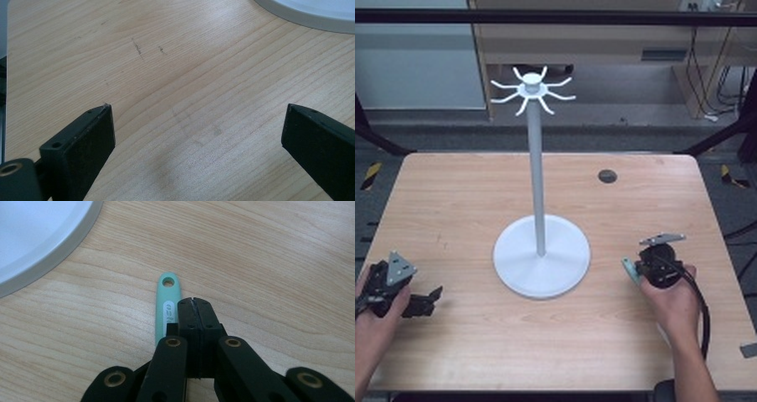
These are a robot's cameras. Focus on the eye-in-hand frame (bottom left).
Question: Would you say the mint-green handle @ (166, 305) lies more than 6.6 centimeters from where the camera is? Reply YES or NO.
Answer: YES.

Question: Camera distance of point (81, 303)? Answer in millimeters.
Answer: Depth: 122 millimeters.

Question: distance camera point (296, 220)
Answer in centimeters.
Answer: Estimated at 15.0 centimeters.

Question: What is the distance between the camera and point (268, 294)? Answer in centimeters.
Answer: Close to 12.6 centimeters.

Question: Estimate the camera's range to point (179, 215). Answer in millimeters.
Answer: 150 millimeters, roughly.

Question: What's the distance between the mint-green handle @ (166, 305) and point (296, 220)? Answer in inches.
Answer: Best guess: 5.3 inches.

